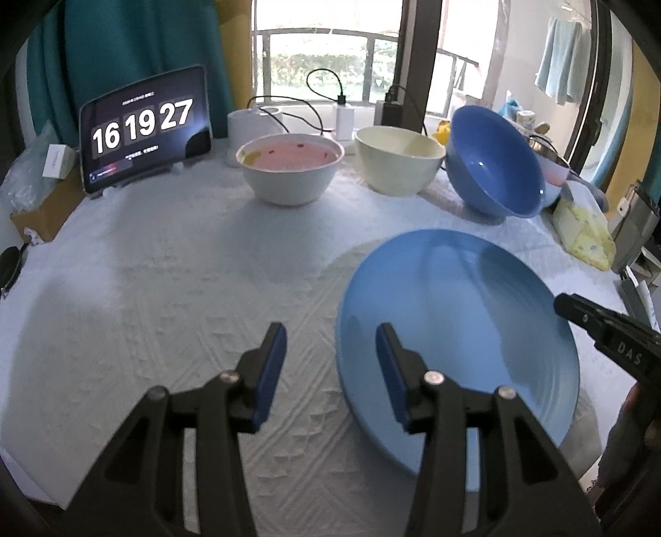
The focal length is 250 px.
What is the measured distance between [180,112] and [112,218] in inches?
7.88

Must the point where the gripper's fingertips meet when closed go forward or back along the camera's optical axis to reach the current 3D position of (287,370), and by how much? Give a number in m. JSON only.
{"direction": "forward", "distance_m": 0.025}

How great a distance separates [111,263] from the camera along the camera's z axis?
201 mm

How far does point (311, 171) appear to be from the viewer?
0.741 feet

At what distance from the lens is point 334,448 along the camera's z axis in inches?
4.80

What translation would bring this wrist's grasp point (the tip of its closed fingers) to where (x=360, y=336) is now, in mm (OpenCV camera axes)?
(18, 5, 11)

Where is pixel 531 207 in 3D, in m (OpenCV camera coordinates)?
(0.265, -0.076, 0.245)

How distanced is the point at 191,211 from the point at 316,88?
1.854 metres

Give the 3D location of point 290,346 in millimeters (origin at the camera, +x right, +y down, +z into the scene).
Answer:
(-26, 55, 168)

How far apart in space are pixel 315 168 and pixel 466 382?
0.711ft

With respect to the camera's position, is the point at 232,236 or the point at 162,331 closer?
the point at 162,331

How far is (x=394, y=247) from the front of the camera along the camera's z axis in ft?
0.608

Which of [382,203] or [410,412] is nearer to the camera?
[410,412]

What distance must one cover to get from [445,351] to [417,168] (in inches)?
7.92

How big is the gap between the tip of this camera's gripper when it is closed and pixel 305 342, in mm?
46

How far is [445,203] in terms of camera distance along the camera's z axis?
12.10 inches

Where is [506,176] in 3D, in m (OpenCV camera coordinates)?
(0.269, -0.137, 0.295)

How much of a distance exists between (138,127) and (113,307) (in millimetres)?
308

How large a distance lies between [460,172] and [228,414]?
0.976 ft

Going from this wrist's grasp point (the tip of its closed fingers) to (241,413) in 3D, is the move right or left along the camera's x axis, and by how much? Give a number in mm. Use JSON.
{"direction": "left", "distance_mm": 27}

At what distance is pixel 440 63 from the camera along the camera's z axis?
1468 mm

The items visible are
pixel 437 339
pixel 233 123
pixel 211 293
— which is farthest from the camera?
pixel 233 123

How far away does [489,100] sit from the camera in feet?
4.958

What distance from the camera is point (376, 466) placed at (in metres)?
0.114

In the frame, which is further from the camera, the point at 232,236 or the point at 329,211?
the point at 329,211

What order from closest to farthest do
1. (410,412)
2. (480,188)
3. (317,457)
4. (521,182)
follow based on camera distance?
(410,412)
(317,457)
(480,188)
(521,182)

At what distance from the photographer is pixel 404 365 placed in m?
0.085
